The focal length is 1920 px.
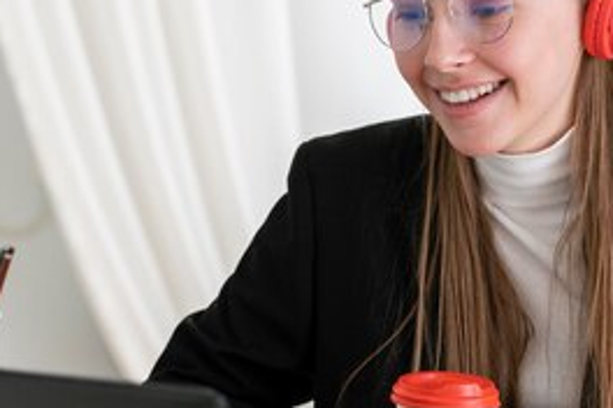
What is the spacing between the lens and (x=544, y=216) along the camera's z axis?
1.84m

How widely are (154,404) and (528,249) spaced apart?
2.80 ft

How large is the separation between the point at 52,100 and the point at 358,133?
1293mm

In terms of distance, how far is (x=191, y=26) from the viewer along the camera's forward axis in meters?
3.20

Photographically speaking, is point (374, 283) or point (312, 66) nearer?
point (374, 283)

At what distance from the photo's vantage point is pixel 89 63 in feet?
10.6

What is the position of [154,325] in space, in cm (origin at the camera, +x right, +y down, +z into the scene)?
(-26, 21, 331)

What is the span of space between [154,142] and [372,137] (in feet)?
4.20

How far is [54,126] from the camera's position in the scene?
3209 mm

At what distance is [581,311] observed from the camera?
1800 millimetres

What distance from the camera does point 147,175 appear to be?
325 centimetres

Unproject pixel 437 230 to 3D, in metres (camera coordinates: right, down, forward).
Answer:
(0.13, 0.03, 1.86)

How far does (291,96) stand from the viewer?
128 inches

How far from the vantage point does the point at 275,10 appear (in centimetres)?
320

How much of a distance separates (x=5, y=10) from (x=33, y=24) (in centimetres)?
5

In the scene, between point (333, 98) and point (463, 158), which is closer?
point (463, 158)

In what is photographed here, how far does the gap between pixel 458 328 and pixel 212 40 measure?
4.81 feet

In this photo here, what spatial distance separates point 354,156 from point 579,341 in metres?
0.32

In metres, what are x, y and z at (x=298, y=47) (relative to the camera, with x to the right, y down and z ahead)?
(-0.01, -0.27, 3.29)

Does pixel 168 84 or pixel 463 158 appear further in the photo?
pixel 168 84

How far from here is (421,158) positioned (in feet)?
6.36
